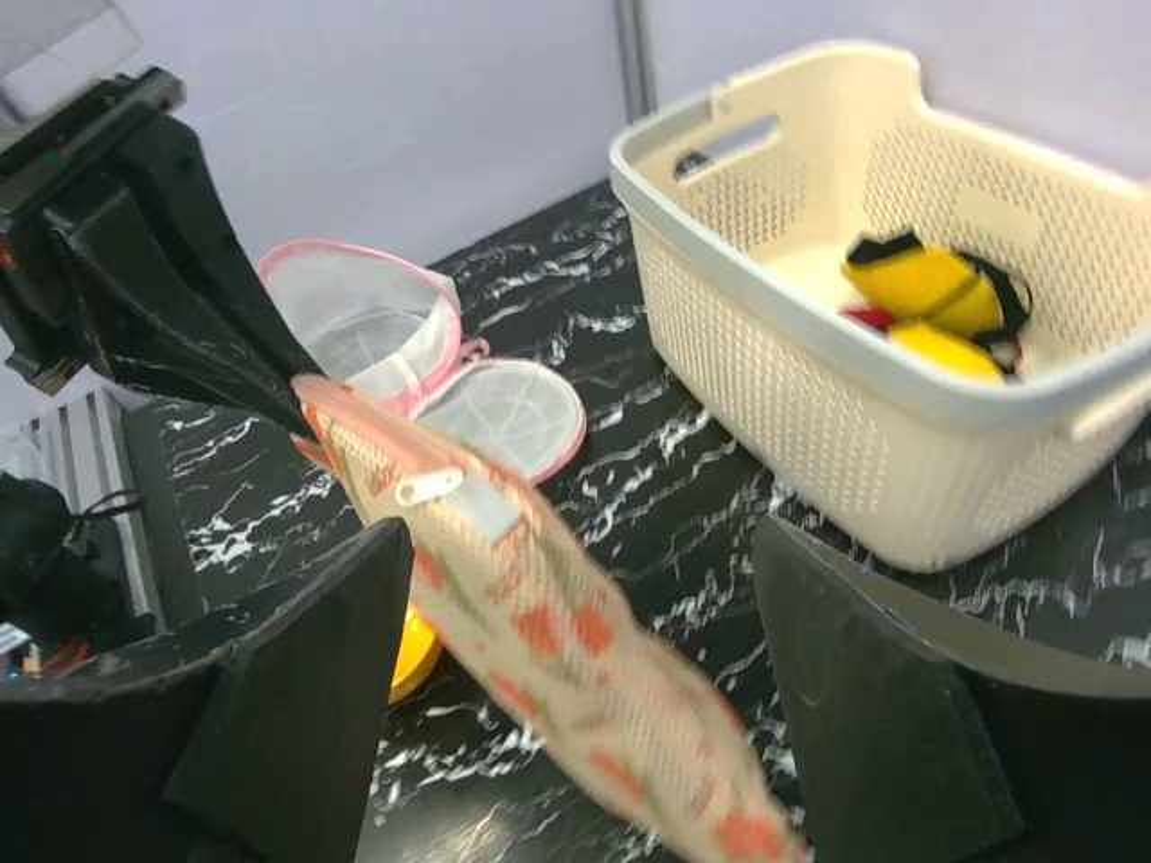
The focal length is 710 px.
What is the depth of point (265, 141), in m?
0.71
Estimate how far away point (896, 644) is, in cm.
8.1
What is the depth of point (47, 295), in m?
0.21
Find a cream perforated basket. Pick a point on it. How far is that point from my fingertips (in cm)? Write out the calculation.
Where the fingertips would meet: at (574, 531), depth: about 14.9 cm
Cream perforated basket: at (932, 462), depth: about 38.2 cm
Ahead = object depth - fingertip depth = 38.2 - 14.9 = 23.3 cm
Right of the fingertips: about 19.3 cm
Down from the fingertips: about -0.6 cm
Straight-line distance = sqrt(ahead^2 + right^2 + down^2) = sqrt(23.3^2 + 19.3^2 + (-0.6)^2) = 30.3 cm
